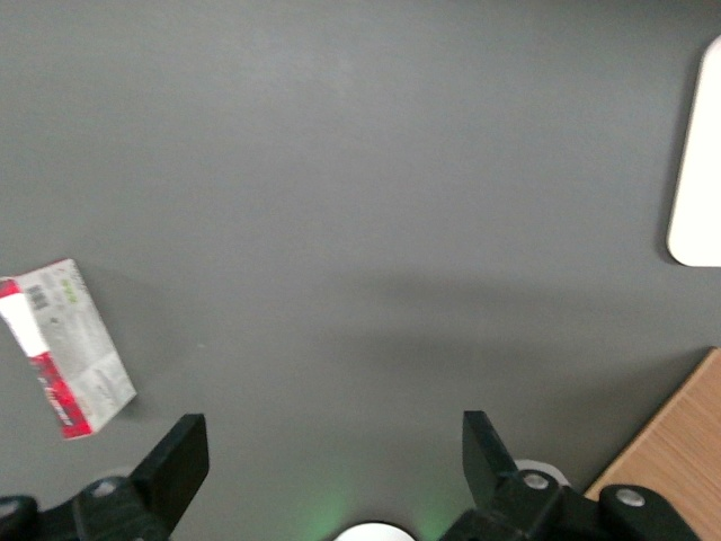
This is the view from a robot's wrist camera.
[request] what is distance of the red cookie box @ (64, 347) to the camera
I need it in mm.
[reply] 538
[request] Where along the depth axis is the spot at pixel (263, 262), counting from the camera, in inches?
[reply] 22.6
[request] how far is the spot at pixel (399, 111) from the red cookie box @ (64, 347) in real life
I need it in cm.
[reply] 50.2
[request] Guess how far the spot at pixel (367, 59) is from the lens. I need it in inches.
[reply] 19.8
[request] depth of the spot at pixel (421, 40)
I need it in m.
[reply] 0.496
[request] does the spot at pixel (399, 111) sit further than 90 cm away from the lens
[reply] no
